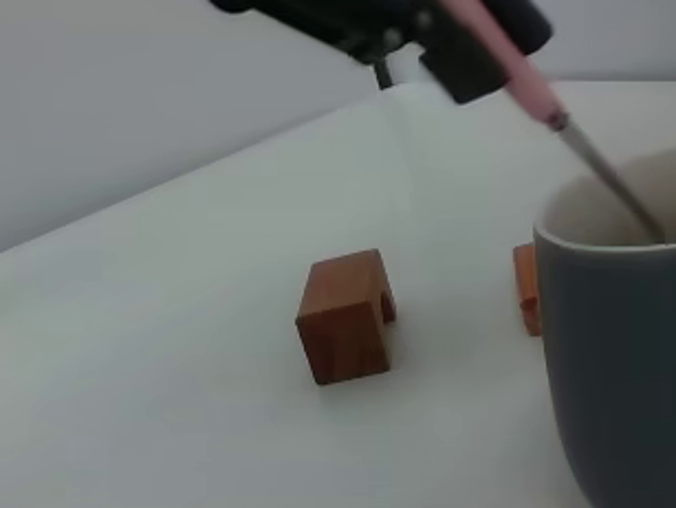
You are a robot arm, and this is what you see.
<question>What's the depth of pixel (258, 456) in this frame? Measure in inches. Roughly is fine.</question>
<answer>Along the camera's viewing axis, pixel (258, 456) is 18 inches out.</answer>
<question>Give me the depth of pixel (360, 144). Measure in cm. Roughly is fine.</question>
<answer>From the lens, pixel (360, 144) is about 86 centimetres away.</answer>
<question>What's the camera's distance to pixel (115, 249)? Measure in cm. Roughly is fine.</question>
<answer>The camera sees pixel (115, 249) at a depth of 78 centimetres.</answer>
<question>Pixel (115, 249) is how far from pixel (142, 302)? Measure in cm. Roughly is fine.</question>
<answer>From pixel (142, 302) to pixel (115, 249) it is 12 centimetres.</answer>
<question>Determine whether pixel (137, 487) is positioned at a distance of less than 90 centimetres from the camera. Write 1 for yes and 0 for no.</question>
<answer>1</answer>
